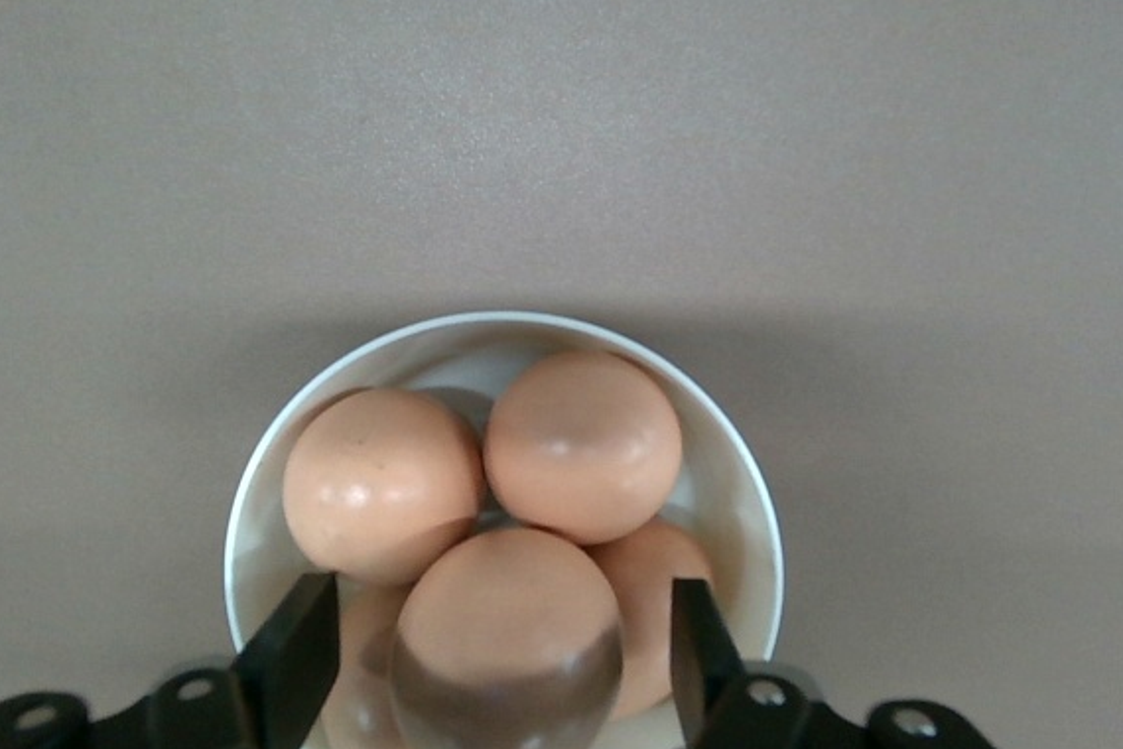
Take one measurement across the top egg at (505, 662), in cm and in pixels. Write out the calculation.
Real size ≈ 4.3 cm
Opposite edges: (393, 662), (621, 662)
Apparent size = 621 − 393 = 228 px
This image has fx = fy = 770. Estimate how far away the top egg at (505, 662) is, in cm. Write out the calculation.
Distance = focal length × real size / apparent size = 770 × 4.3 / 228 = 14.5 cm
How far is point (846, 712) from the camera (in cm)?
21.6
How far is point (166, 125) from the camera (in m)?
0.192
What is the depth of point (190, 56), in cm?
19.0
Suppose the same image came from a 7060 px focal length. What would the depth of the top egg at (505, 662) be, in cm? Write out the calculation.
Distance = focal length × real size / apparent size = 7060 × 4.3 / 228 = 133.1 cm
